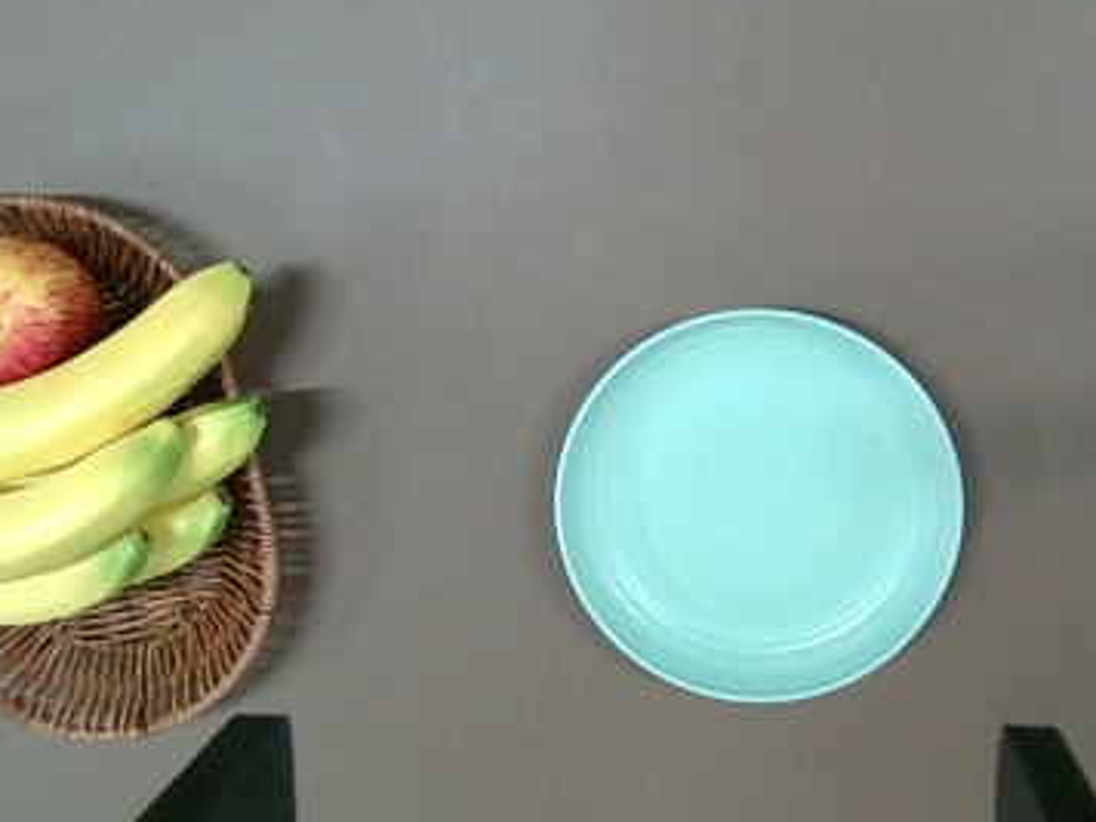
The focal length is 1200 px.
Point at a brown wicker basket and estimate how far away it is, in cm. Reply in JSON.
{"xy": [137, 666], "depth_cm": 62.3}
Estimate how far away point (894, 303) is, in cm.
58.8
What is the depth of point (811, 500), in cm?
60.0
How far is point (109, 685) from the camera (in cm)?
62.1
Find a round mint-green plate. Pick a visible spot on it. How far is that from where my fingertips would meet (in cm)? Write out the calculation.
Where the fingertips would meet: pixel (649, 793), depth: about 16.4 cm
Round mint-green plate: pixel (758, 469), depth: about 60.0 cm
Forward = object depth - fingertip depth = 60.0 - 16.4 = 43.6 cm
Right of the fingertips: about 2.8 cm
Down from the fingertips: about 0.1 cm
Straight-line distance = sqrt(forward^2 + right^2 + down^2) = sqrt(43.6^2 + 2.8^2 + 0.1^2) = 43.7 cm
